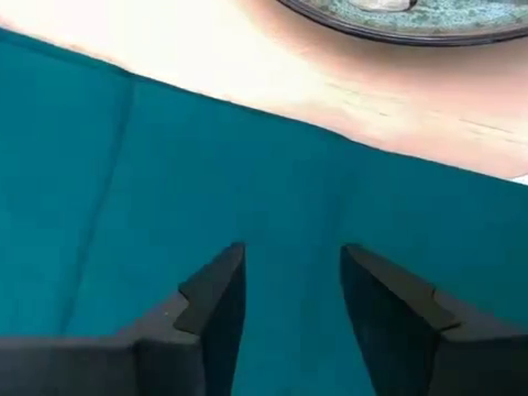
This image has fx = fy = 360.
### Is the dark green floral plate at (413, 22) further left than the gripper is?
No.

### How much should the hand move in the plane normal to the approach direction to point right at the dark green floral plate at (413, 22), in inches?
You'd move 1.8 in to the right and 2.8 in up.

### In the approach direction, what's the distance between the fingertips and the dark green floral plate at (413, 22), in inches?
I'd say 2.1 in.

